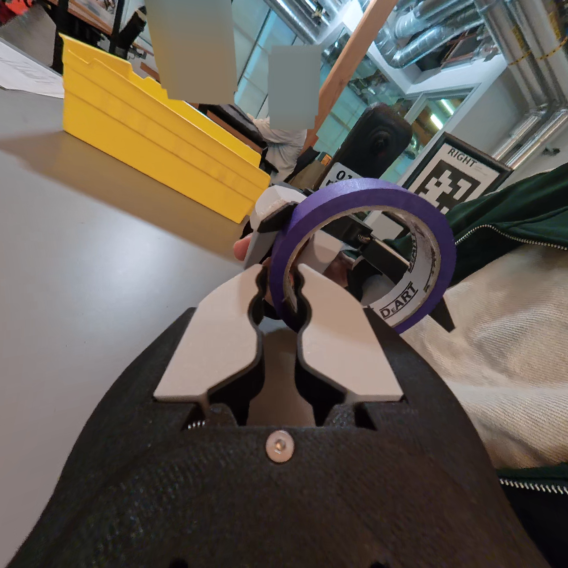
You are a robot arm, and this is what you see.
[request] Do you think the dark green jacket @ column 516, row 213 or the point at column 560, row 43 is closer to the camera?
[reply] the dark green jacket @ column 516, row 213
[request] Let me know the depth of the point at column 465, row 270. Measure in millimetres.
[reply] 296 millimetres
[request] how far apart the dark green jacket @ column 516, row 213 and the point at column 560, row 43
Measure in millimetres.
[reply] 2891 millimetres
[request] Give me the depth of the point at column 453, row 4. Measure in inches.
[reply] 82.4 inches
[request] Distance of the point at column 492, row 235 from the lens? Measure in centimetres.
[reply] 26.6 centimetres
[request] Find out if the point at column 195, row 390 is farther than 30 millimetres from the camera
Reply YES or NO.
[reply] YES
